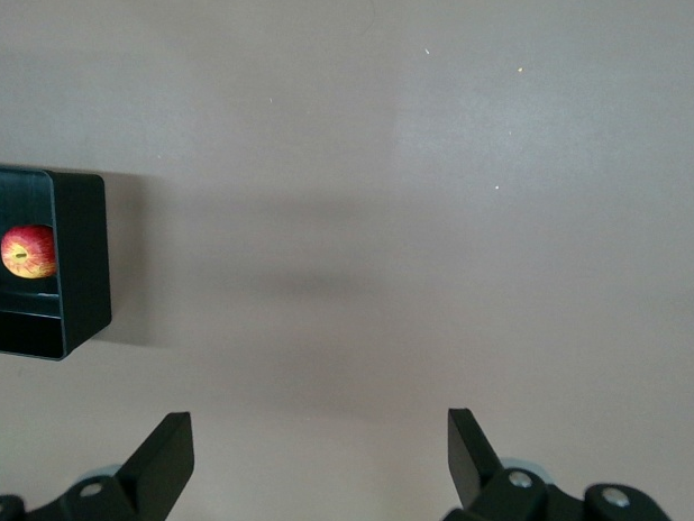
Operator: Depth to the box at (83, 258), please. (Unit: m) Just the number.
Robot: 0.565
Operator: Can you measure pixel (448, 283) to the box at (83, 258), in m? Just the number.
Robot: 0.476
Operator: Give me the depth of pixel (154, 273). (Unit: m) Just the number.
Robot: 0.621
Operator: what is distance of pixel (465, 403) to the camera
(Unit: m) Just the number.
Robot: 0.592
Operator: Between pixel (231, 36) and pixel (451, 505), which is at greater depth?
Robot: pixel (451, 505)
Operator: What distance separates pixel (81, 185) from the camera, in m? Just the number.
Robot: 0.550
